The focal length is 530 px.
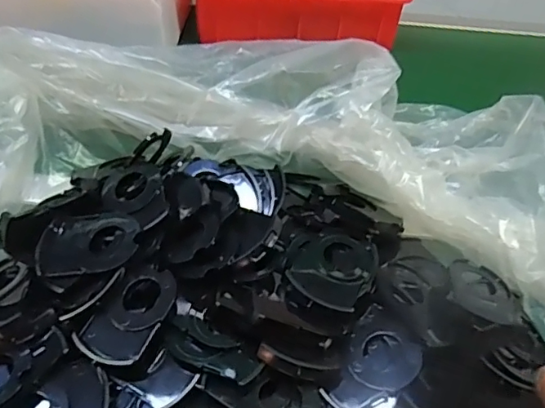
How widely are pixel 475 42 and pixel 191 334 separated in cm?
63.7

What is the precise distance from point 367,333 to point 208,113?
251mm

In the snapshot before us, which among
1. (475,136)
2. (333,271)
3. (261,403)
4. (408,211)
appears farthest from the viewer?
(475,136)

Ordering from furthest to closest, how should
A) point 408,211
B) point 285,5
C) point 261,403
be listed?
point 285,5, point 408,211, point 261,403

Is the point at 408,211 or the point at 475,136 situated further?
the point at 475,136

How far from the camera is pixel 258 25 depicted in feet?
2.30

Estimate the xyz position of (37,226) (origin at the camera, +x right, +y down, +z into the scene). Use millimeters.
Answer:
(-187, 18, 419)

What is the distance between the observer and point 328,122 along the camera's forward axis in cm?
47.2

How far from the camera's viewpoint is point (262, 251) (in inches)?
16.32

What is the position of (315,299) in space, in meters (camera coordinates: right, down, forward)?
(0.032, 0.071, 0.393)

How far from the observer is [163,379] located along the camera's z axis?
37.0 cm

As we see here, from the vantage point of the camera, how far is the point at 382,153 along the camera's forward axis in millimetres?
474

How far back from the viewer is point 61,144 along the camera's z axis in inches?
20.79

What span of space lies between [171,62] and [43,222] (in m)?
0.22

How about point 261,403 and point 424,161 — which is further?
point 424,161

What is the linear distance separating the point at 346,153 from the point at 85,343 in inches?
10.57

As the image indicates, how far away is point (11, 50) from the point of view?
1.597ft

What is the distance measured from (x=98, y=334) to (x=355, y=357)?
7.46 inches

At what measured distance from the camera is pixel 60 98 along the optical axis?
1.691ft

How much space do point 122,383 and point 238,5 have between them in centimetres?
50.3

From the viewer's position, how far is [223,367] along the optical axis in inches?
14.51

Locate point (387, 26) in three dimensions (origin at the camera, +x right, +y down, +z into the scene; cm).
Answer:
(15.6, -24.1, 71.5)

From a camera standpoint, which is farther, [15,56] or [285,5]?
[285,5]
